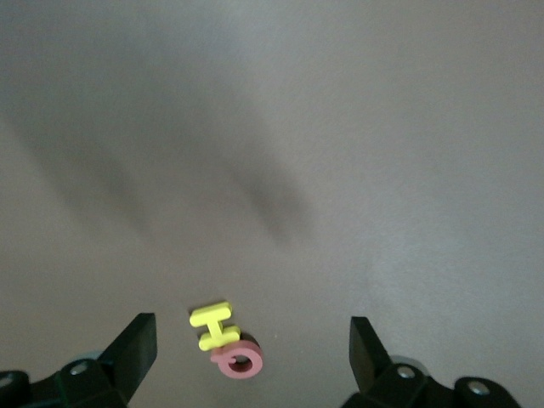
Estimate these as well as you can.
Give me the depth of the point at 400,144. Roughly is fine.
23 cm
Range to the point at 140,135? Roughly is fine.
23 cm
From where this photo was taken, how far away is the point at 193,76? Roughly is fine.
22 cm
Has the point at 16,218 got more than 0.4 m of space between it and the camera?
no
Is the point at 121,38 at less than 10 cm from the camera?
no
